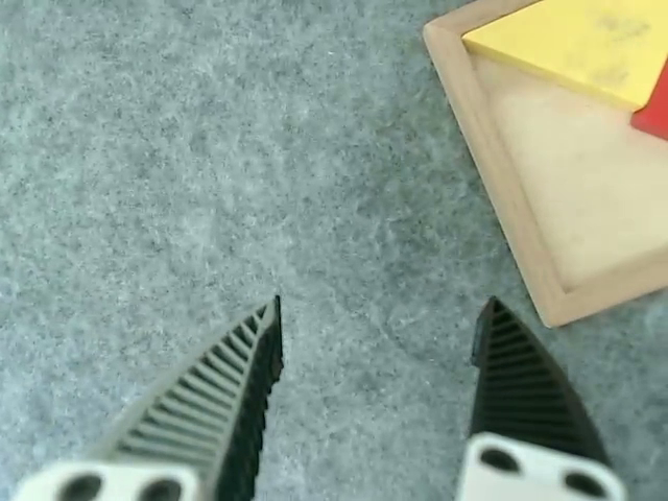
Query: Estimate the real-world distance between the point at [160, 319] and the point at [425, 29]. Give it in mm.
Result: around 154 mm
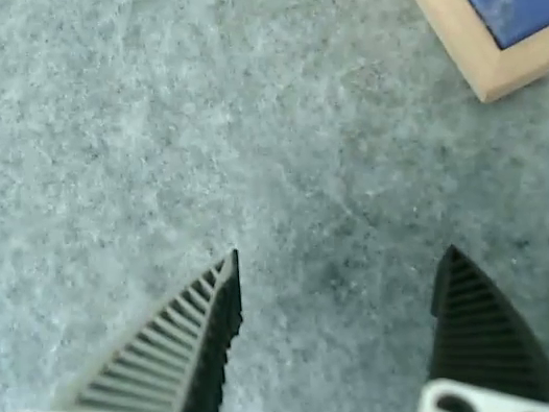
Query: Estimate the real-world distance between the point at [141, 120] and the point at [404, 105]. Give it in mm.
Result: around 93 mm
